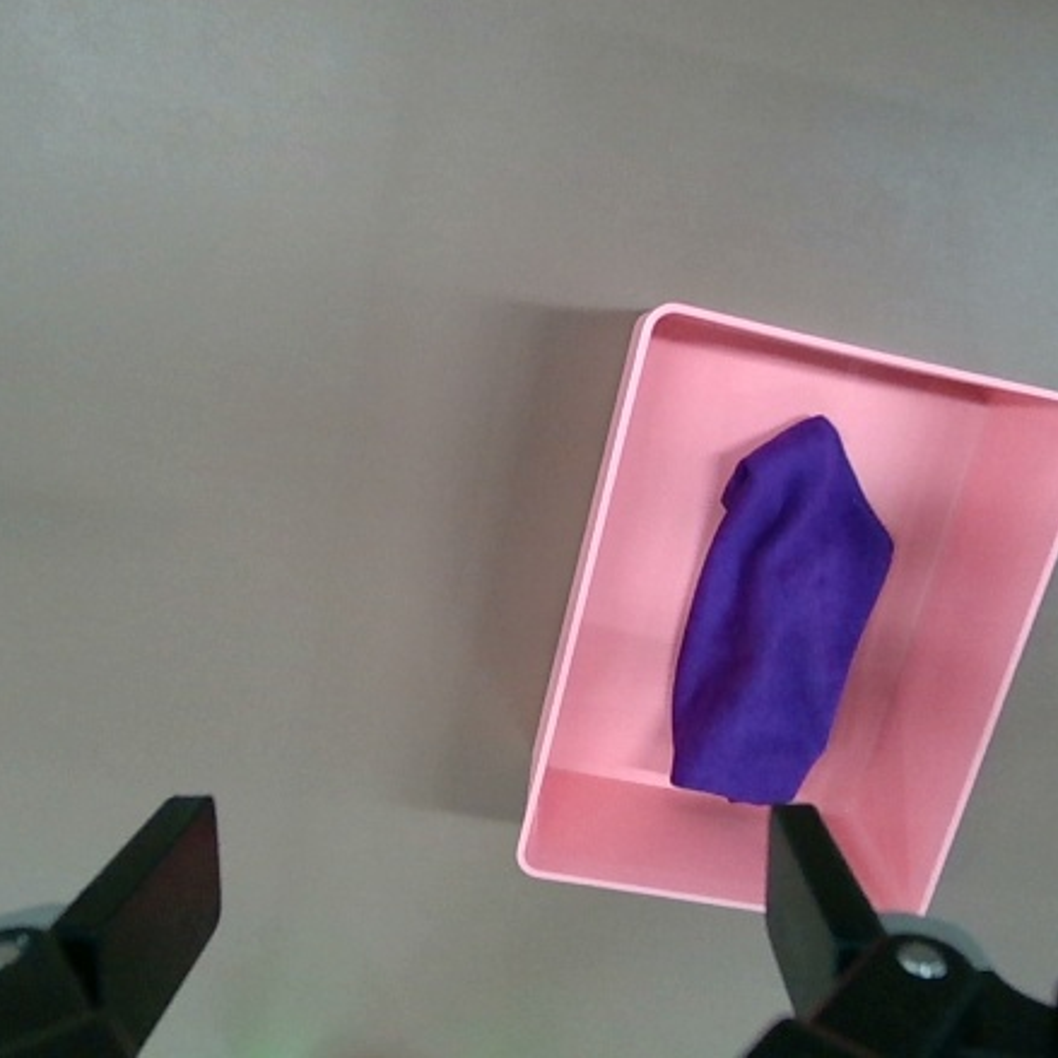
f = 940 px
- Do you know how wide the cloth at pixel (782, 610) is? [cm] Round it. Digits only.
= 11
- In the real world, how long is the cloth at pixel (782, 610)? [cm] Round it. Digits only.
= 23
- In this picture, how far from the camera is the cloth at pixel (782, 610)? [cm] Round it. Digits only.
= 56
